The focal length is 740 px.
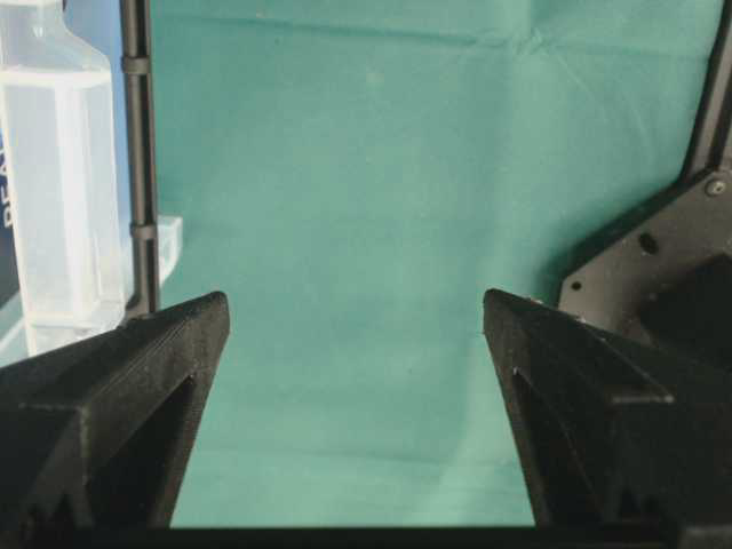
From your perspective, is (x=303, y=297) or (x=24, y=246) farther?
(x=303, y=297)

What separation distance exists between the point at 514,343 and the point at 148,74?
0.175 metres

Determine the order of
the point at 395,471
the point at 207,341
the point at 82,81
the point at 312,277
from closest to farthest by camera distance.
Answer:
the point at 207,341, the point at 82,81, the point at 312,277, the point at 395,471

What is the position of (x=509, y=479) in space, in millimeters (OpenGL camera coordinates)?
(89, -117, -445)

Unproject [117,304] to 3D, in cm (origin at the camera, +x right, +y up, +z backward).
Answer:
(-7.4, -0.6, -22.6)

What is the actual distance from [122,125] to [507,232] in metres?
0.204

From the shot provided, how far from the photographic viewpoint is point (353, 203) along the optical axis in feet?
1.231

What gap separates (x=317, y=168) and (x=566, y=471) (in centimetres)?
26.8

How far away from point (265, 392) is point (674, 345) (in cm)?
21.9

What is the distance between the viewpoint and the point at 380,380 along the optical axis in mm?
418

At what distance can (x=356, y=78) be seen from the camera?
35.0 cm

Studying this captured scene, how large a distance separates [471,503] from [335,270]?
0.573 feet

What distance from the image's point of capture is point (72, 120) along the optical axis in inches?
7.69

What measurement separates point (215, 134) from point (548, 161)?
0.535 feet

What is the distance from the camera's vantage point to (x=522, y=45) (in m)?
0.343

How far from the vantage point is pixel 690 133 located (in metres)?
0.356

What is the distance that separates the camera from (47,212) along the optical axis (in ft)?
0.663

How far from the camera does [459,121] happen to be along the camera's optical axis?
0.358 meters

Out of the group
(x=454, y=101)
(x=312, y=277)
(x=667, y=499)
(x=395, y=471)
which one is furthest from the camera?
(x=395, y=471)

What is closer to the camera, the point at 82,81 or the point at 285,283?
the point at 82,81

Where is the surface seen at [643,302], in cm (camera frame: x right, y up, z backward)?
(13.9, -0.9, -36.8)

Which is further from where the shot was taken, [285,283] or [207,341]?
[285,283]

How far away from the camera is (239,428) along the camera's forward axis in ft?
1.414
